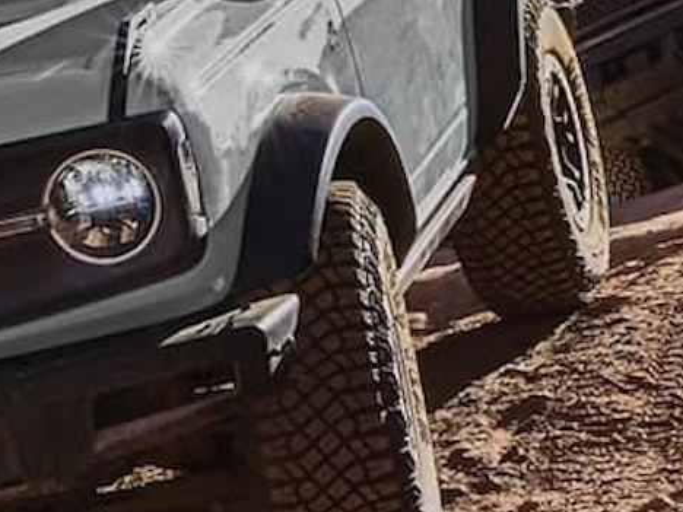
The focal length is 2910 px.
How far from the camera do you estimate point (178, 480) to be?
17.2 feet

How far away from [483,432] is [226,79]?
1.97 metres

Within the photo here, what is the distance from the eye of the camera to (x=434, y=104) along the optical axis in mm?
6696

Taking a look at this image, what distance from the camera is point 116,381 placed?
15.9ft

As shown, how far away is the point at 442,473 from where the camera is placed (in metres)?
6.71

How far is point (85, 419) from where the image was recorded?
15.9 ft

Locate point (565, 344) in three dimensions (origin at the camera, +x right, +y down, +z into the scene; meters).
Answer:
(0.59, 0.23, 7.64)

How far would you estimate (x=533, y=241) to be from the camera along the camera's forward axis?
25.2 ft

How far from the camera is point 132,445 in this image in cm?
489

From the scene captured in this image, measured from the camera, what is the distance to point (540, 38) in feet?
25.4

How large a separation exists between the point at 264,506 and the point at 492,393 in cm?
219

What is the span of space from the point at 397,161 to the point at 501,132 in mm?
1668

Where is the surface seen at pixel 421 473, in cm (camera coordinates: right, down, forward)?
(14, 39, 527)

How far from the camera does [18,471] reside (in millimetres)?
4855

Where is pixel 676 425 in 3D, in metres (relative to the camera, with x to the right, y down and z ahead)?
(0.78, 0.39, 6.77)
